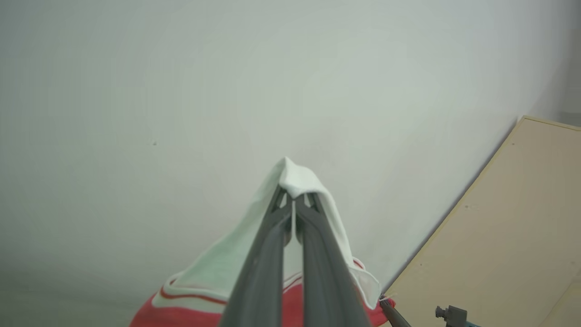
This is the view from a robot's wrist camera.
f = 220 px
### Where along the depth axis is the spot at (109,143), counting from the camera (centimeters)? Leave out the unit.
43.5

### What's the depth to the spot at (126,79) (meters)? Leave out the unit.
0.409

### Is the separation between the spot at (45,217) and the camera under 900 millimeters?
yes

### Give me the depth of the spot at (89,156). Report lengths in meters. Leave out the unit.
0.425

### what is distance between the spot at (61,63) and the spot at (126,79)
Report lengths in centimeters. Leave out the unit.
9.3

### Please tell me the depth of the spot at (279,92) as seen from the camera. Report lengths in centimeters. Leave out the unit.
45.7

